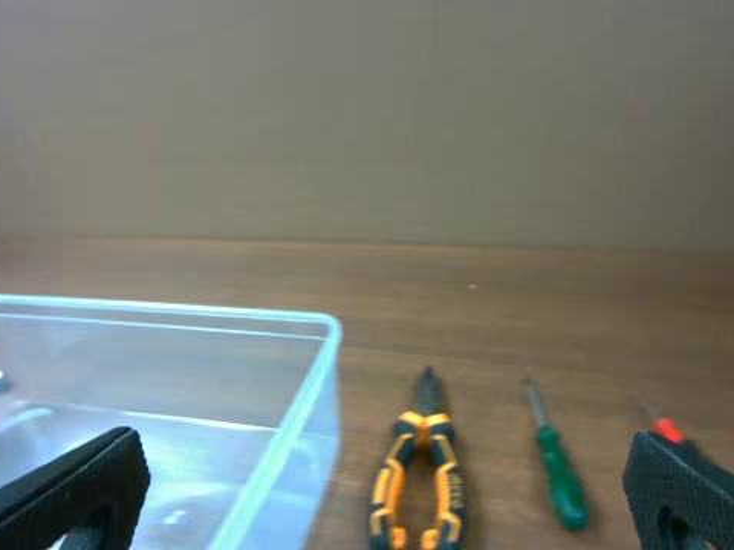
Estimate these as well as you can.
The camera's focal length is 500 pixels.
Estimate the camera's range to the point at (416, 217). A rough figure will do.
63 cm.
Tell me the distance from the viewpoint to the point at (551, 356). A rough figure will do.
41 cm.
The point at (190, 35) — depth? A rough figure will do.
60 cm.
